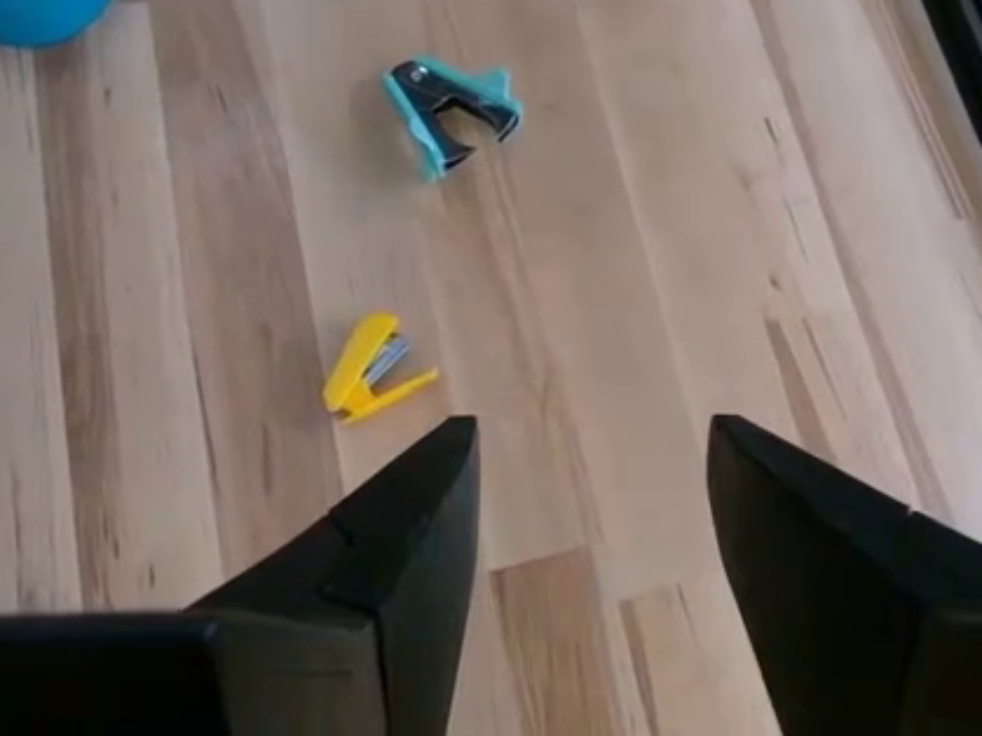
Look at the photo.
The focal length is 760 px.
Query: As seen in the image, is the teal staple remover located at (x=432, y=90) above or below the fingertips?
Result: Above.
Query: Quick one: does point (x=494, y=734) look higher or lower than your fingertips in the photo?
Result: Lower.
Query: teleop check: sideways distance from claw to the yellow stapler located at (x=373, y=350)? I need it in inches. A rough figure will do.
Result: 3 in to the left.
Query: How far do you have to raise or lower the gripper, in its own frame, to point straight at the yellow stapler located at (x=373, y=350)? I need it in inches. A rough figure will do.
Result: 2 in down.
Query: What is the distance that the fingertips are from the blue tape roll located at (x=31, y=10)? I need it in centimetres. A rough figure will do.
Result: 29 cm.
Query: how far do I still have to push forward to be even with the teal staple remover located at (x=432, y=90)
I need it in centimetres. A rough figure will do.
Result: 22 cm.
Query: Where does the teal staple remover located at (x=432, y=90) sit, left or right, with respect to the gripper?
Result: Left.
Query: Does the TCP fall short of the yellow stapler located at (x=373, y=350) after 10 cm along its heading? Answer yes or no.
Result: Yes.
